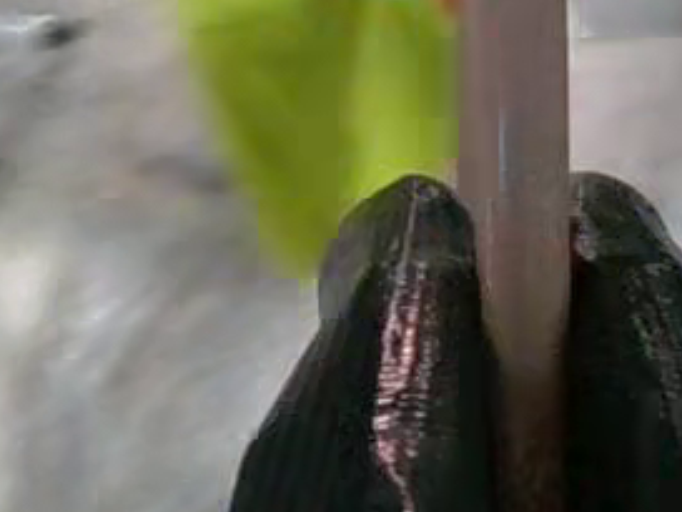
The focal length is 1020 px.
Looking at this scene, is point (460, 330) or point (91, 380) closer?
point (460, 330)

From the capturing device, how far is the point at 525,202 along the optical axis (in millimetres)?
72

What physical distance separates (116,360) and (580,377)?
0.822 meters

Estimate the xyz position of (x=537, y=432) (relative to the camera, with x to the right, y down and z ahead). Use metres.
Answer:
(0.014, 0.012, 0.071)

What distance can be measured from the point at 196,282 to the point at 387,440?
2.706ft

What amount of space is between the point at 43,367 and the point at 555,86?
0.843m

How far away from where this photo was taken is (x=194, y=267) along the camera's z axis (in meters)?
0.882

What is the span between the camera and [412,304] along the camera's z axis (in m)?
0.070

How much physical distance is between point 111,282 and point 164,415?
12.8cm

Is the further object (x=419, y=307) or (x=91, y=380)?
(x=91, y=380)

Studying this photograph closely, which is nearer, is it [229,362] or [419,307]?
[419,307]

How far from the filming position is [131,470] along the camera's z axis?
2.708 ft

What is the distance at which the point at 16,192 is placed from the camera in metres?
0.940

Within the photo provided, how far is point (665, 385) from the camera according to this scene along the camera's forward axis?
6.3 cm

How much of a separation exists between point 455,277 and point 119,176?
0.884 m

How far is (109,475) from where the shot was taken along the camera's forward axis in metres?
0.828

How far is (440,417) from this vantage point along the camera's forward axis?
0.206 ft

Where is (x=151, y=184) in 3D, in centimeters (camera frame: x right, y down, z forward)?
(-16.9, -6.5, 92.2)

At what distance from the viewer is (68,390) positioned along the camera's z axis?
85.8 centimetres

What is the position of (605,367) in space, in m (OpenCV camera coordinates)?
(0.017, 0.007, 0.066)
